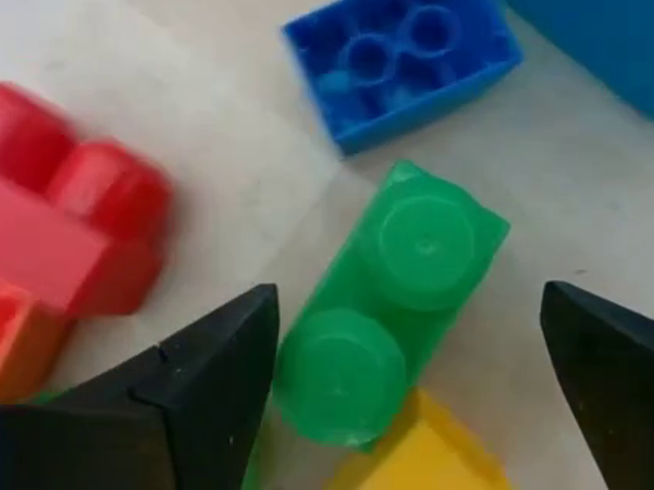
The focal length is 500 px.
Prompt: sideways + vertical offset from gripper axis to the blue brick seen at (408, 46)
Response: 1 millimeter right, then 52 millimeters up

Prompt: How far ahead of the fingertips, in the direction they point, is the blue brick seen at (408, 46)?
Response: 34 millimeters

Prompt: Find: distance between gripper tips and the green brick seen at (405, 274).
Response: 12 millimeters

